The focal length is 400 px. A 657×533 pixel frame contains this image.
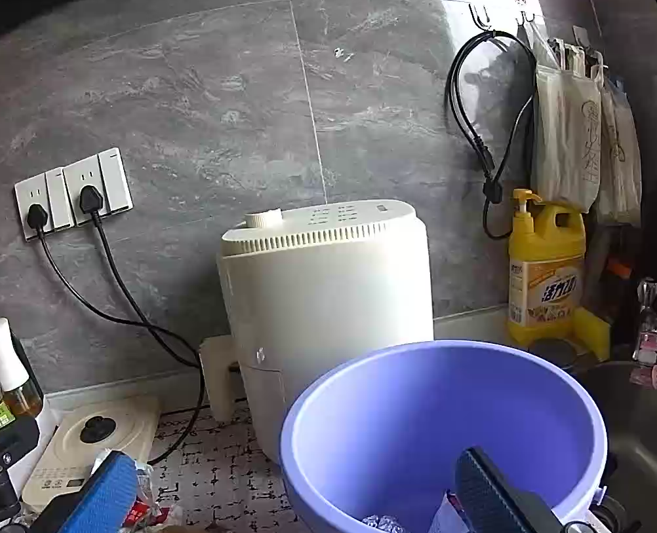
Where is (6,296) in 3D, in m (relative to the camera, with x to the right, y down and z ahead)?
(-0.492, 0.023, 0.476)

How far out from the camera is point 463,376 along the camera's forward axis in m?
0.294

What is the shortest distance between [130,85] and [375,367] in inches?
18.61

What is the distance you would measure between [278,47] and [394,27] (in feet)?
0.558

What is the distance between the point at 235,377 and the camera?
559 mm

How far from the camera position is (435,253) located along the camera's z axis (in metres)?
0.595

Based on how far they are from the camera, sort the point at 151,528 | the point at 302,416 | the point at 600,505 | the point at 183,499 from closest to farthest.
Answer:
the point at 302,416 → the point at 151,528 → the point at 183,499 → the point at 600,505

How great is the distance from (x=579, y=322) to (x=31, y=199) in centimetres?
85.0

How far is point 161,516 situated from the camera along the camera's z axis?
31.1 centimetres

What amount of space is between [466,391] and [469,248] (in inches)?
13.88

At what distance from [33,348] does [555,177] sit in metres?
0.842

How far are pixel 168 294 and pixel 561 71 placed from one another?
688mm

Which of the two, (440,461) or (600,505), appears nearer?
(440,461)

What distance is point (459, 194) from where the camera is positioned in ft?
1.908

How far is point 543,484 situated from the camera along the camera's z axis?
22.1 cm

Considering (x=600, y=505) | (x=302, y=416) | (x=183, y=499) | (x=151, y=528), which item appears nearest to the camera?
(x=302, y=416)

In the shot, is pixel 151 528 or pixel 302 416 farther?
pixel 151 528

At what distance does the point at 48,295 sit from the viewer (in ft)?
1.616

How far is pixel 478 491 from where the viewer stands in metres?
0.088

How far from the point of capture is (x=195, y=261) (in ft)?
1.746

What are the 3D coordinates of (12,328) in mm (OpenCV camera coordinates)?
(-496, 76, 487)

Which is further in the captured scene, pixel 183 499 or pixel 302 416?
pixel 183 499

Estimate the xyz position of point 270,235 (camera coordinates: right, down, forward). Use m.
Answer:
(-0.048, -0.026, 0.333)
